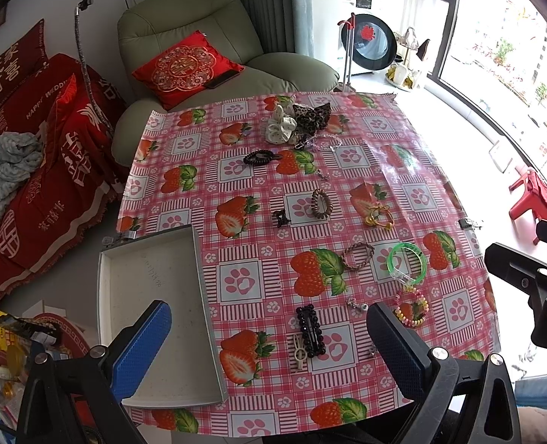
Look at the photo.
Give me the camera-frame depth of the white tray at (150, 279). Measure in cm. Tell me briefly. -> Looks like 36.3 cm.
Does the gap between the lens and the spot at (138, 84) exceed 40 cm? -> yep
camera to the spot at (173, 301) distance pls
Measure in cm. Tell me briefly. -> The spot at (173, 301) sits about 34.3 cm away.
